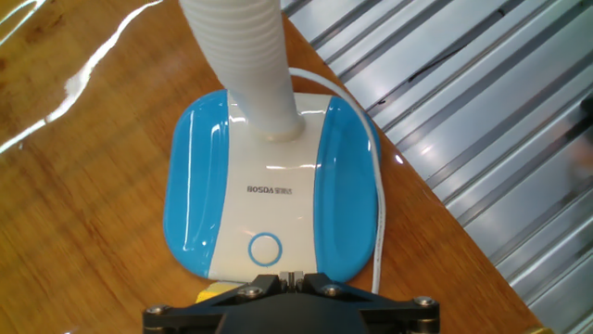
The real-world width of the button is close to 2.5cm.
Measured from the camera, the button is 32.3cm away.
